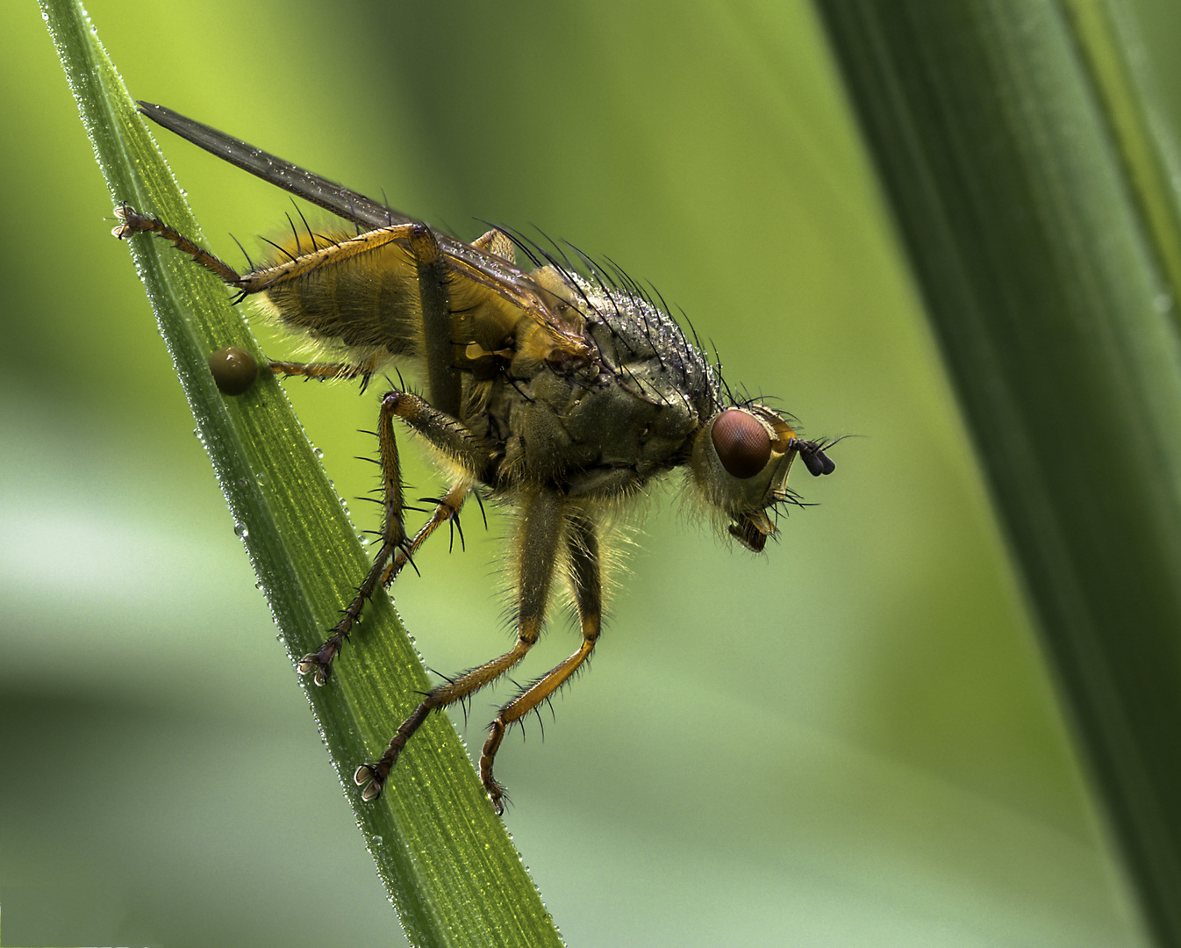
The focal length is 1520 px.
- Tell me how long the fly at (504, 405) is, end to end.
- 1.1 centimeters
